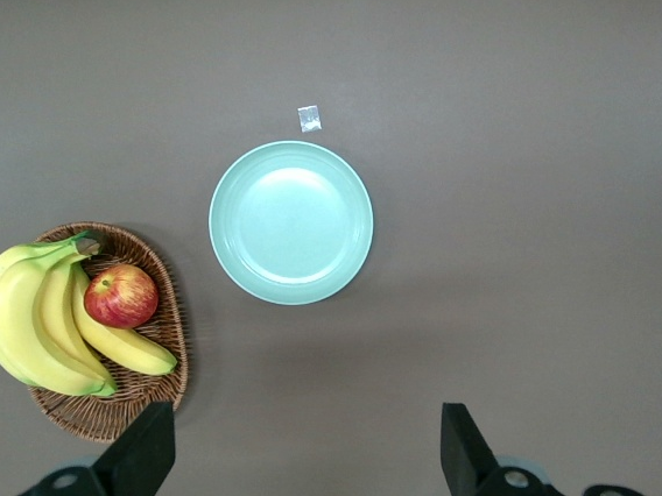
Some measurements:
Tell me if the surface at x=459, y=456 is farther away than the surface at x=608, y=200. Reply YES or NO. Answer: NO.
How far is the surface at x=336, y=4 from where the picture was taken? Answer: 536 mm.
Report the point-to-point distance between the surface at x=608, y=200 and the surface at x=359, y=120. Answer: 329 mm.
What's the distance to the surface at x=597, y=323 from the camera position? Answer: 575 mm.
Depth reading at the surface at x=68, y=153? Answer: 565 mm.
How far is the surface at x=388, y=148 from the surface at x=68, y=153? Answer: 400 mm.
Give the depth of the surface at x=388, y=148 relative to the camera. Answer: 555 mm.
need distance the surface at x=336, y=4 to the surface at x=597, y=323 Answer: 518 mm.
